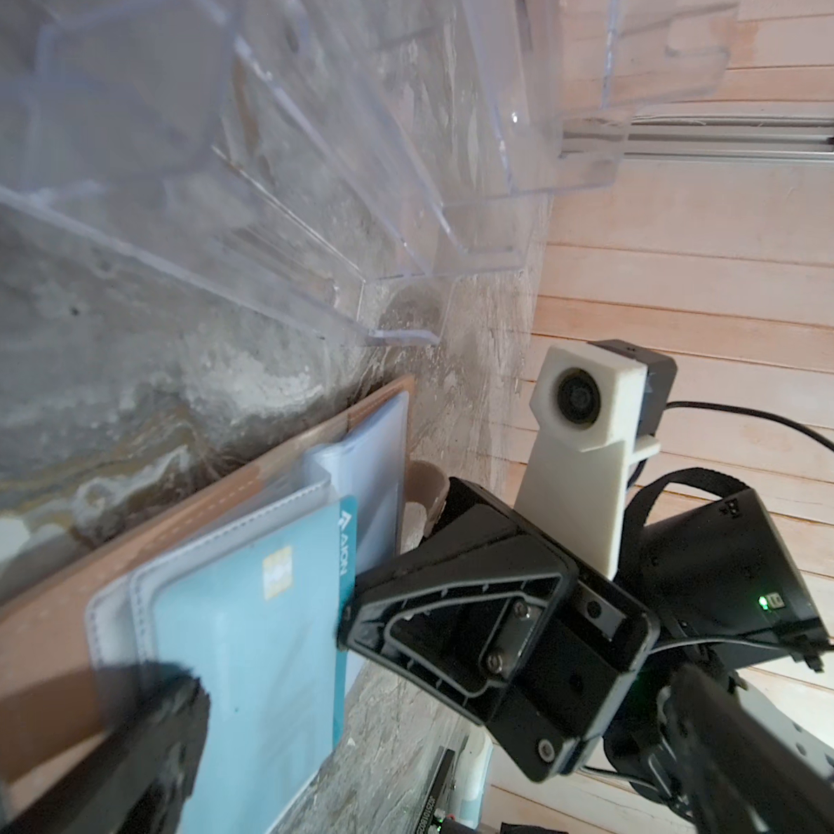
1. Left/right offset of the chip at column 278, row 573 with respect to the end effector? A rough figure will do.
37 millimetres to the left
2. Distance from the jaw tips to the chip at column 278, row 573 along the approach axis? A rough figure will do.
Roughly 23 millimetres
3. In 3D, how far are the fingertips from the open holder at column 36, row 649? A rough figure will do.
Roughly 67 millimetres
